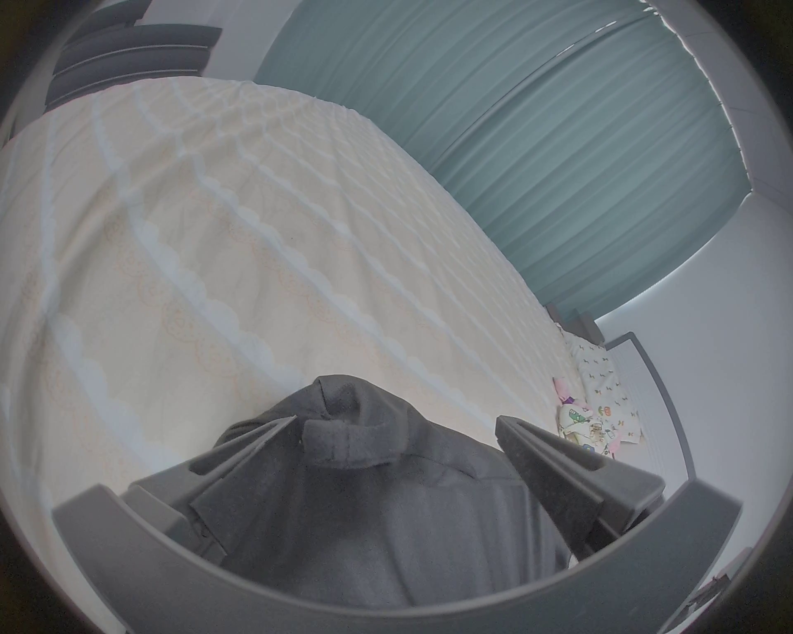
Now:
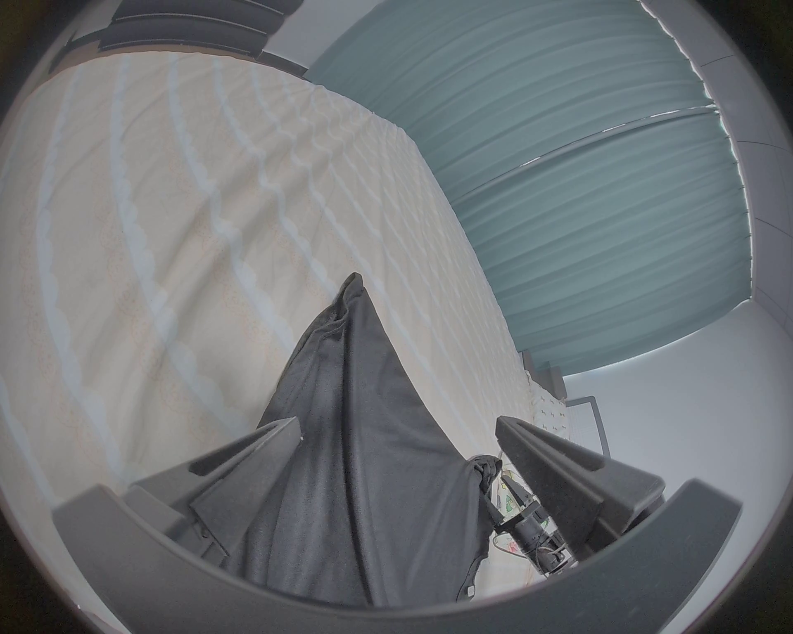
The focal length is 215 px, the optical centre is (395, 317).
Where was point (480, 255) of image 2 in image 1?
[474, 216]
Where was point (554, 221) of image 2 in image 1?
[538, 159]
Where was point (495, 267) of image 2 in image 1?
[493, 224]
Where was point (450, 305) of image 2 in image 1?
[450, 254]
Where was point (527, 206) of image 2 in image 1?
[506, 152]
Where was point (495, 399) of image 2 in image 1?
[534, 355]
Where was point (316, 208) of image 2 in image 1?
[247, 165]
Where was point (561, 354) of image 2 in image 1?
[586, 297]
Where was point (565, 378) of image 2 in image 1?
[597, 321]
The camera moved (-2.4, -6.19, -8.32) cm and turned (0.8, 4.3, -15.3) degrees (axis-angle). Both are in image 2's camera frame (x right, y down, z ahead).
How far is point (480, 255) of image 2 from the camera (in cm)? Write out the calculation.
Same point in image 1: (474, 216)
Lens distortion: too large to triangulate
Depth ≈ 139.1 cm
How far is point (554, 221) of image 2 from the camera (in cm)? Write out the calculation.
Same point in image 1: (538, 159)
Lens distortion: too large to triangulate
Depth ≈ 108.1 cm
